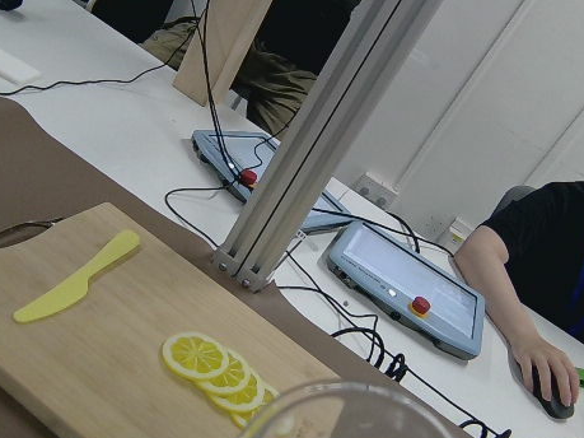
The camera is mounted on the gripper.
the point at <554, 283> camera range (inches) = 53
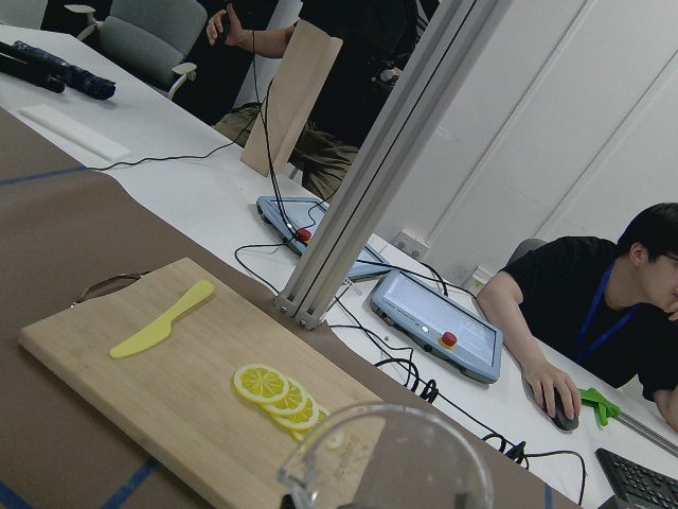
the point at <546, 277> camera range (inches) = 52
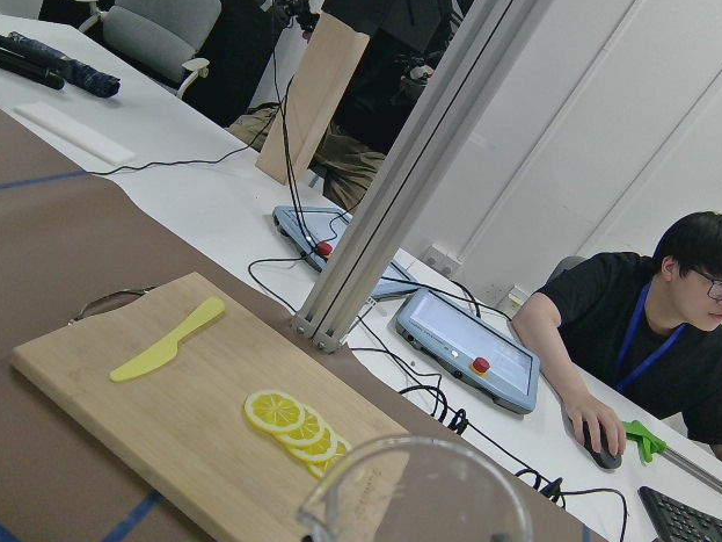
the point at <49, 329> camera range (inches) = 20
